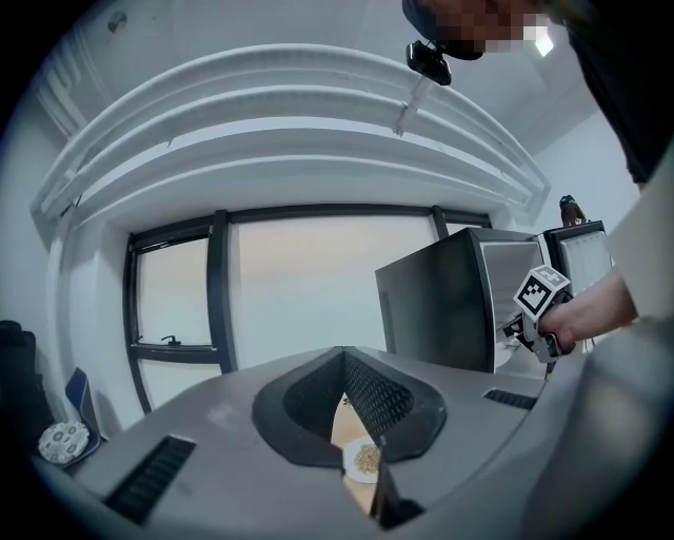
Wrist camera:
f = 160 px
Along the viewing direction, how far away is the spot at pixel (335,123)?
65.9 centimeters

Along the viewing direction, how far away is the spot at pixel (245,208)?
91.6 centimeters

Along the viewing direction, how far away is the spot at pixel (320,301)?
94.3 centimeters

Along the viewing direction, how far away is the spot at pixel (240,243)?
92.7 centimeters

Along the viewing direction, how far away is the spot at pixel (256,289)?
89.2 centimeters

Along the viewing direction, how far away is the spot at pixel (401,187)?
94.5 centimeters

